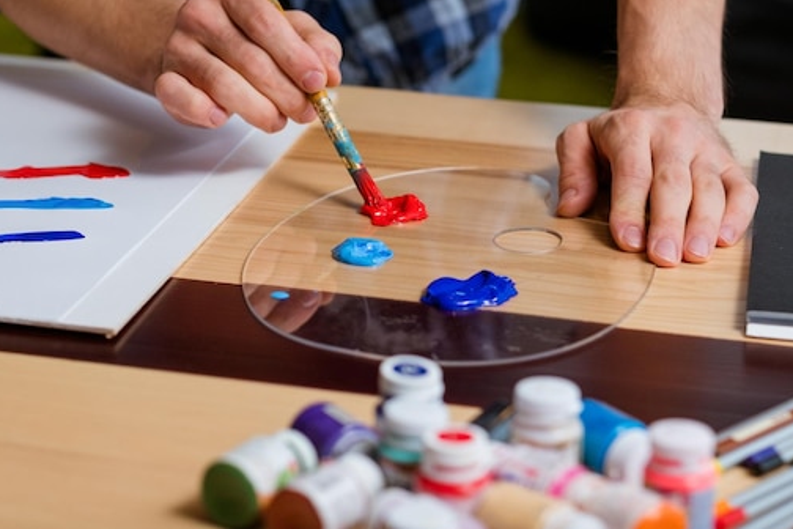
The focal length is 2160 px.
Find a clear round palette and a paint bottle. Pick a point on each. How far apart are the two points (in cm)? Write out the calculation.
Clear round palette: at (438, 249), depth ~ 157.7 cm
Paint bottle: at (406, 435), depth ~ 121.3 cm
Offset across the image ~ 10.0 cm
Depth offset = 157.7 - 121.3 = 36.4 cm
Total distance = sqrt(offset across the image**2 + depth offset**2) = sqrt(10.0**2 + 36.4**2) = 37.7 cm
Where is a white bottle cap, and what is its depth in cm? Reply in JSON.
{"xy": [411, 377], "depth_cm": 126.8}
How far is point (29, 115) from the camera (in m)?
1.873
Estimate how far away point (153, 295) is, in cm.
151.3
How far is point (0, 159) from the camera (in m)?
1.750
